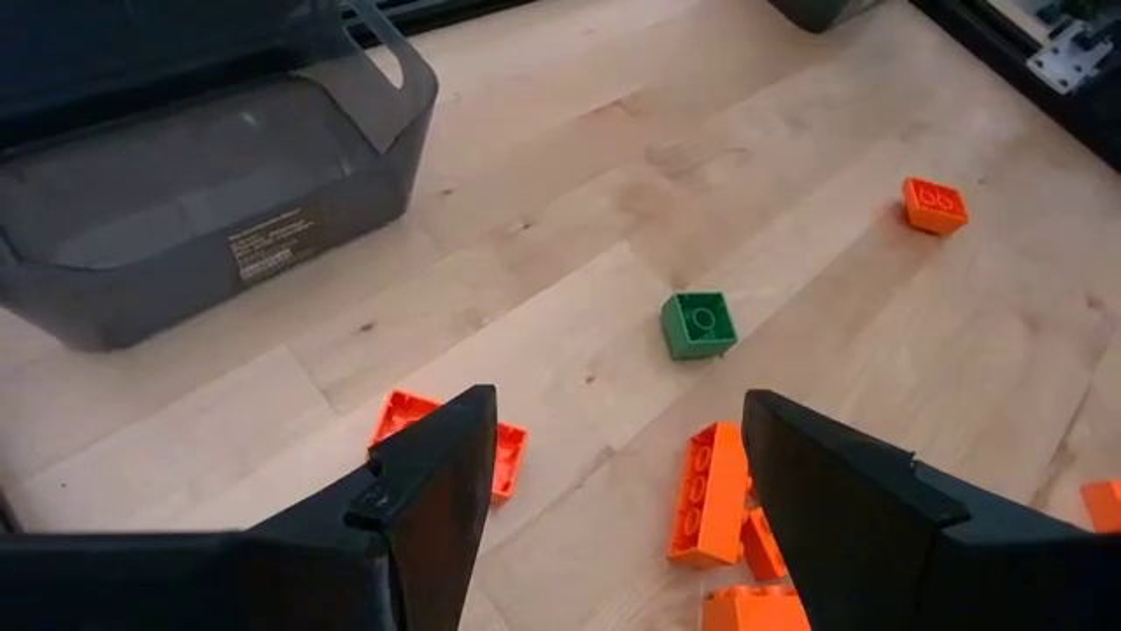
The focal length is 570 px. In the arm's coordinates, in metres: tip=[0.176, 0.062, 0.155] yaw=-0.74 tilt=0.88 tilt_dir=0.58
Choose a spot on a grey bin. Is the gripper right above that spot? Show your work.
Grey bin: at (177, 198)
Spot straight below the gripper: (477, 539)
Gap right in the picture ≈ -0.170 m
Gap up in the picture ≈ 0.161 m
Picture right, in the arm's axes = (cos(yaw), sin(yaw)) = (cos(-0.74), sin(-0.74)) = (0.738, -0.674)
Picture up, in the arm's axes = (-sin(yaw), cos(yaw)) = (0.674, 0.738)
Move = gap right × picture right + gap up × picture up = -0.170 × (0.738, -0.674) + 0.161 × (0.674, 0.738) = (-0.017, 0.233) m
New position = tip + move = (0.176, 0.062) + (-0.017, 0.233) = (0.159, 0.295) m
Distance to move = √((-0.017)² + 0.233²) = 0.234 m
Lined up (within 0.02 m)? 0.234 ≥ 0.02, so no
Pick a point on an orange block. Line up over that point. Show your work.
Orange block: at (713, 479)
Spot straight below the gripper: (477, 539)
Gap right in the picture ≈ 0.104 m
Gap up in the picture ≈ 0.026 m
Picture right, in the arm's axes = (cos(yaw), sin(yaw)) = (cos(-0.74), sin(-0.74)) = (0.738, -0.674)
Picture up, in the arm's axes = (-sin(yaw), cos(yaw)) = (0.674, 0.738)
Move = gap right × picture right + gap up × picture up = 0.104 × (0.738, -0.674) + 0.026 × (0.674, 0.738) = (0.094, -0.051) m
New position = tip + move = (0.176, 0.062) + (0.094, -0.051) = (0.270, 0.011) m
Distance to move = √(0.094² + (-0.051)²) = 0.107 m
Lined up to begin with (within 0.02 m)? 0.107 ≥ 0.02, so no
